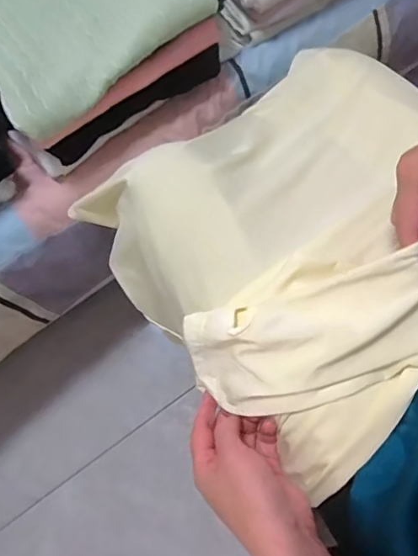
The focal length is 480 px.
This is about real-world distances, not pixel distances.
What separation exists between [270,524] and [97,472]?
66.6 centimetres

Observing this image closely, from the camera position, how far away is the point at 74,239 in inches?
24.01

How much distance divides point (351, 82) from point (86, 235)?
0.361 m

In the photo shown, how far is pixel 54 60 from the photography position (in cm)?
49.6

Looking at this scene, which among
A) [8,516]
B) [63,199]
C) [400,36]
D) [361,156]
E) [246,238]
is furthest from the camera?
[8,516]

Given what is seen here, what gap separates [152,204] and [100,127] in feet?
0.627

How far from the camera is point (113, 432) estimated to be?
3.004 ft

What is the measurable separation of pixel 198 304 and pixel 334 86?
11.10 inches

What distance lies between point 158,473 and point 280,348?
2.128 feet

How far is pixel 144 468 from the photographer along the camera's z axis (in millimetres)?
902

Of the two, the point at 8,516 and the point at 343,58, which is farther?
the point at 8,516

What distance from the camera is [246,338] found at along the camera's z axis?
0.350 meters

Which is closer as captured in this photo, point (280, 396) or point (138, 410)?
point (280, 396)

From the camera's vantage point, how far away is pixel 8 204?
579 mm

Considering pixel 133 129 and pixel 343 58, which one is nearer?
pixel 343 58

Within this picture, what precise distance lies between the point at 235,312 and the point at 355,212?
145 millimetres

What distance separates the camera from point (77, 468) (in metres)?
0.904

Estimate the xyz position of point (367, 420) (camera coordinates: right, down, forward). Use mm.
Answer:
(119, 106, 346)

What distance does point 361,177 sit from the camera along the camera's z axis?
17.09 inches

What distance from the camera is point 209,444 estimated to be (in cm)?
38.4

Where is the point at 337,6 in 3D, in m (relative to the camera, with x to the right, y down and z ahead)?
(0.173, -0.361, 0.616)

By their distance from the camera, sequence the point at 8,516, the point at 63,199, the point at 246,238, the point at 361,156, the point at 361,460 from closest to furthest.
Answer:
the point at 361,460 < the point at 246,238 < the point at 361,156 < the point at 63,199 < the point at 8,516

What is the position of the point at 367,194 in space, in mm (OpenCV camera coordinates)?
(146, -76, 422)
